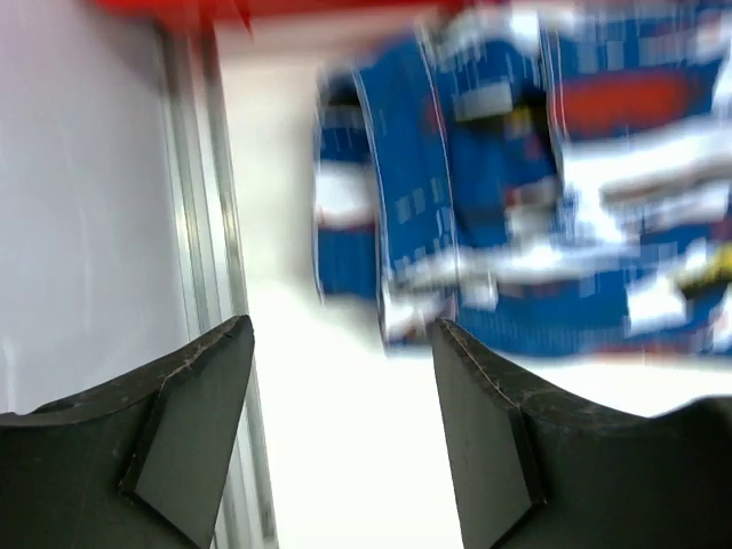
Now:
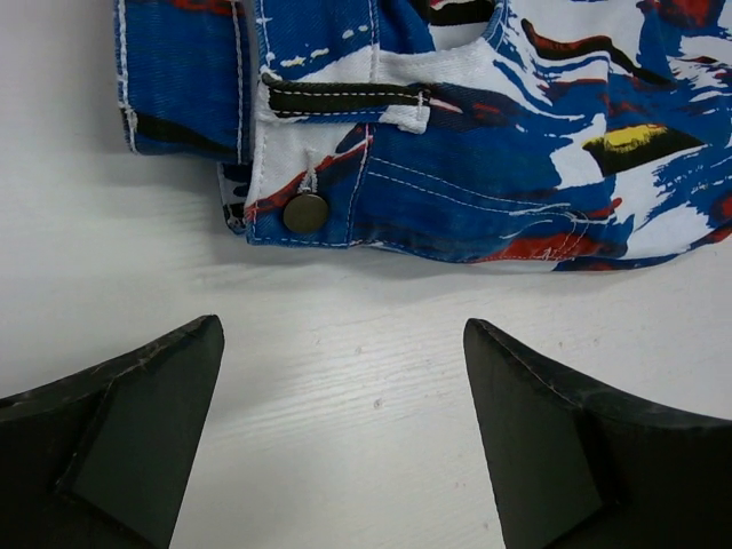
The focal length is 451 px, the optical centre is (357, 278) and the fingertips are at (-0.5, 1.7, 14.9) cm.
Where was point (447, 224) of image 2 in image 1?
[523, 345]
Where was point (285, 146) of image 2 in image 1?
[402, 305]
